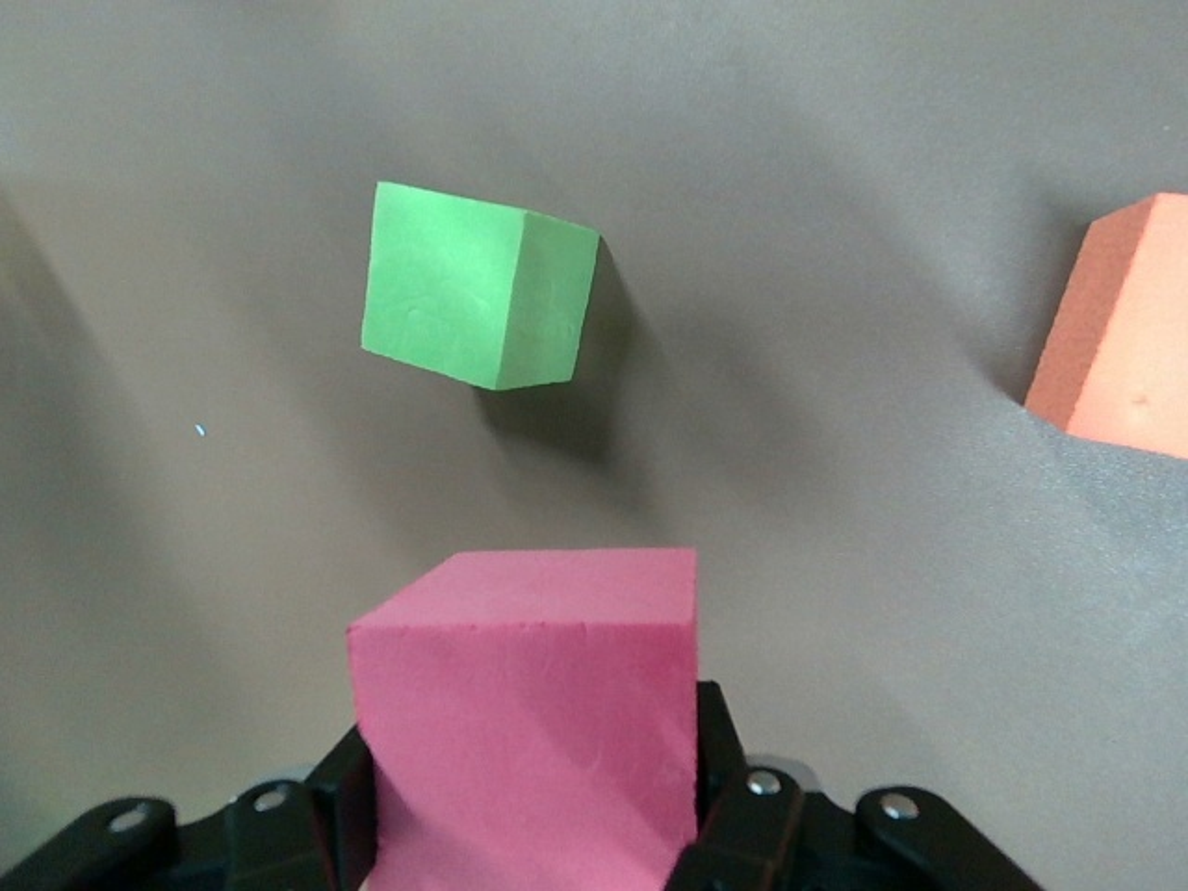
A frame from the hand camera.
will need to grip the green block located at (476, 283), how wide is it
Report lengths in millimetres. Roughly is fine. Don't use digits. Eighty millimetres.
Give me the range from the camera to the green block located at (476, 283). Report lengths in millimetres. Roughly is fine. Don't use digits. Two hundred thirty-six millimetres.
